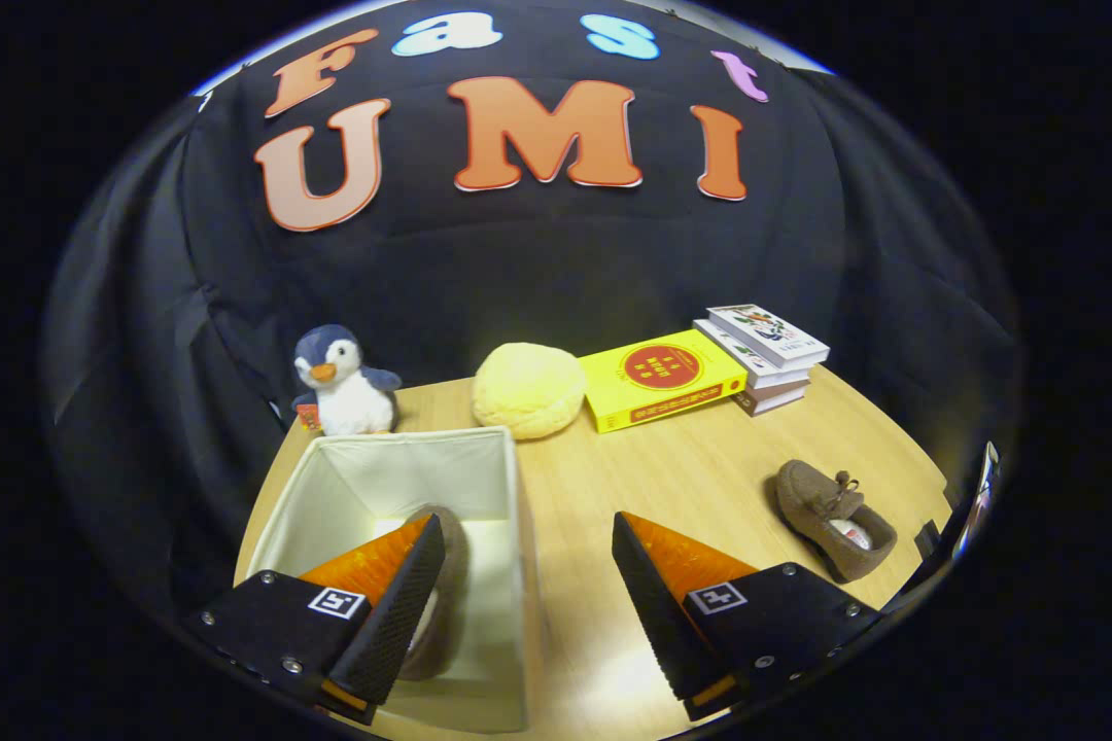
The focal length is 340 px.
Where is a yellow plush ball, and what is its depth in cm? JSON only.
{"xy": [527, 389], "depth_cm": 42.3}
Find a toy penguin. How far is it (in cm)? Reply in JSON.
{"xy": [342, 383], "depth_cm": 41.8}
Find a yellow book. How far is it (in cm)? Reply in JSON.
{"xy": [661, 379], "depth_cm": 49.6}
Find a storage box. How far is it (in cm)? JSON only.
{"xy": [395, 484], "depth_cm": 30.9}
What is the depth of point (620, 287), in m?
0.665
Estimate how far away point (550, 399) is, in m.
0.428
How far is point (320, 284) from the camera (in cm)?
58.3
